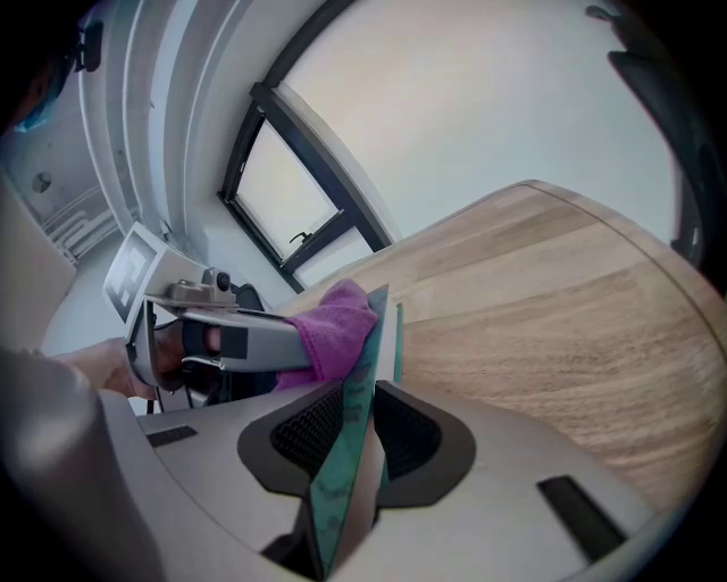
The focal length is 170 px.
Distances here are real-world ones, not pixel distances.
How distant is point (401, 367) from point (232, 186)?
61.27 inches

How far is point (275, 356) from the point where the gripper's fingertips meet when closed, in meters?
0.049

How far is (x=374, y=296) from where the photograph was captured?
187 millimetres

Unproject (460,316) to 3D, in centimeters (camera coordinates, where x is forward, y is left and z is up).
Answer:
(14.3, -8.9, -2.3)

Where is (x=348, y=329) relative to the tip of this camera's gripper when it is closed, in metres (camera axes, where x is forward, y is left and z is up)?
(0.008, 0.003, 0.028)

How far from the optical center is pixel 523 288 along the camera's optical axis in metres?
0.117

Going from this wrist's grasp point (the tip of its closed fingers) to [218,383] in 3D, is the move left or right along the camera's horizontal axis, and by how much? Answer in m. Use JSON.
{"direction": "left", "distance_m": 0.110}

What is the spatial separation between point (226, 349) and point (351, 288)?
0.336ft

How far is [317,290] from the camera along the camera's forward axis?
0.625 metres

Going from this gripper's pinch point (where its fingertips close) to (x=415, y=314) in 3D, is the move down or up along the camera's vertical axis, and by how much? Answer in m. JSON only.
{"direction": "up", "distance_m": 0.028}

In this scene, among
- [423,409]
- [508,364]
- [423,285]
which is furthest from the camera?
[423,285]

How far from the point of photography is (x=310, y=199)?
35.61 inches

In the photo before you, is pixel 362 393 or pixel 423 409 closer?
pixel 423 409

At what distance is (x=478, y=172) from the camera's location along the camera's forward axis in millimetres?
532

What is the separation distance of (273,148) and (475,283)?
1.178m

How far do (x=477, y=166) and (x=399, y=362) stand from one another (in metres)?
0.800

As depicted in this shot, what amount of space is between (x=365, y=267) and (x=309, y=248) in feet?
2.539

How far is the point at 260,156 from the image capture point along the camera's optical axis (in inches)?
31.27

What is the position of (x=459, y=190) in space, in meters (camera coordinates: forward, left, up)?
(0.611, -0.410, 0.429)

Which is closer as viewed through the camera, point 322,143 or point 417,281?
point 417,281

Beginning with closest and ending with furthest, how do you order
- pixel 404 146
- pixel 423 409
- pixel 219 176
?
pixel 423 409
pixel 404 146
pixel 219 176

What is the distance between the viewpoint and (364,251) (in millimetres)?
979

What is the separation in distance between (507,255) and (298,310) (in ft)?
1.872

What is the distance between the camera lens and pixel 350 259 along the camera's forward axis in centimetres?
106.0

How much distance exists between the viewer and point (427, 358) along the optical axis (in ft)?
0.434

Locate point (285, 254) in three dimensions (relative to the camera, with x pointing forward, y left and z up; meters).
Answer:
(1.279, 0.610, 0.298)

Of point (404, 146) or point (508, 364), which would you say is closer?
point (508, 364)
